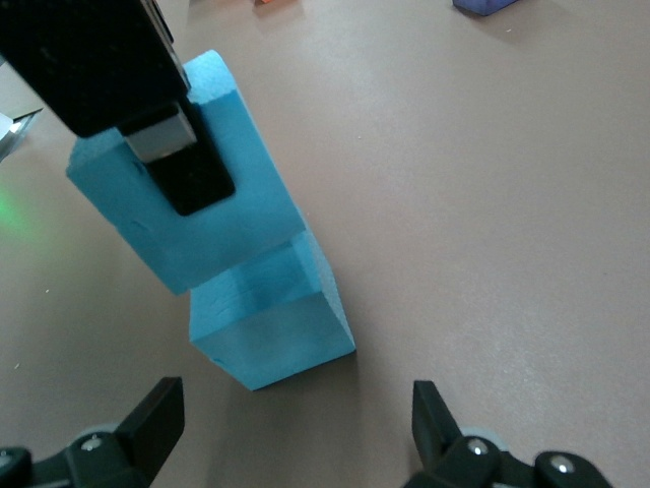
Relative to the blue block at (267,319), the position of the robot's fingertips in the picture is lower.
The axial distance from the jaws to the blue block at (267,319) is 1.6 cm.
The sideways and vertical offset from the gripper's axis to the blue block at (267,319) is 1.6 cm left and 2.5 cm up.
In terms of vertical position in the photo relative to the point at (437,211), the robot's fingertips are further down.
